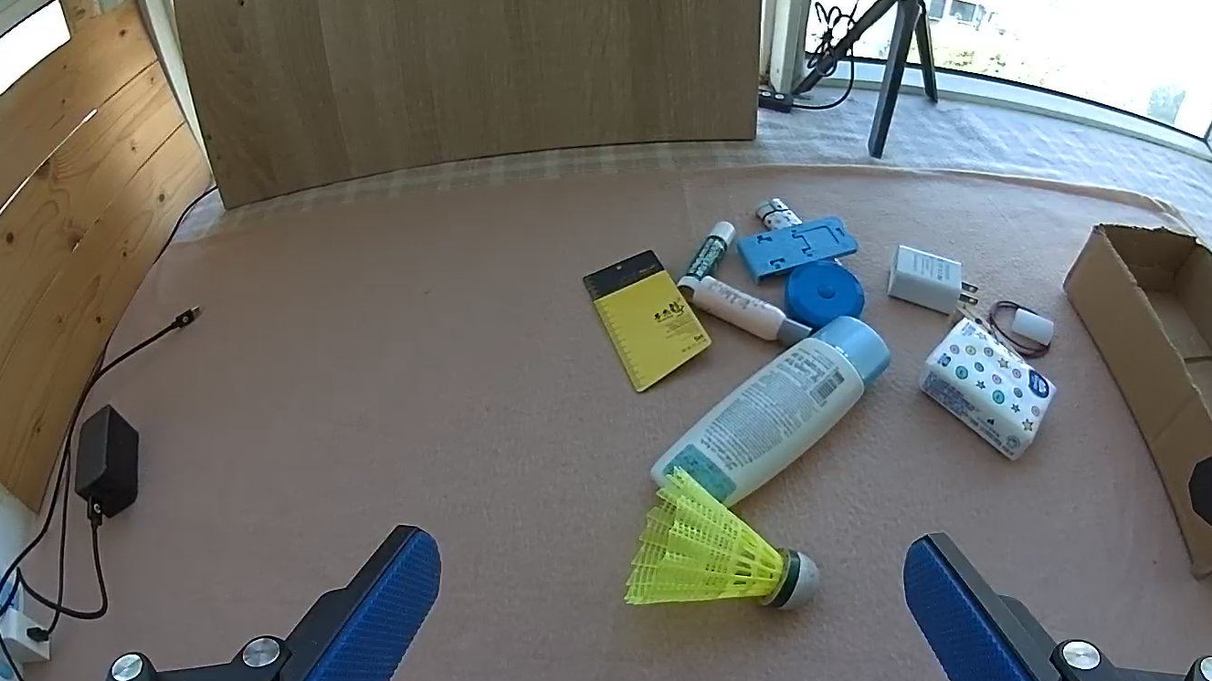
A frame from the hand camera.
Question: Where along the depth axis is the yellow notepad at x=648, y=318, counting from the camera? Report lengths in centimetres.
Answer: 33.5

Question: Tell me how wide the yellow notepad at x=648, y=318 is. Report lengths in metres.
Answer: 0.049

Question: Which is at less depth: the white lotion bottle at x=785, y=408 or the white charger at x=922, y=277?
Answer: white lotion bottle

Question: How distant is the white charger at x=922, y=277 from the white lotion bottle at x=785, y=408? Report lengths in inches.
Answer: 5.9

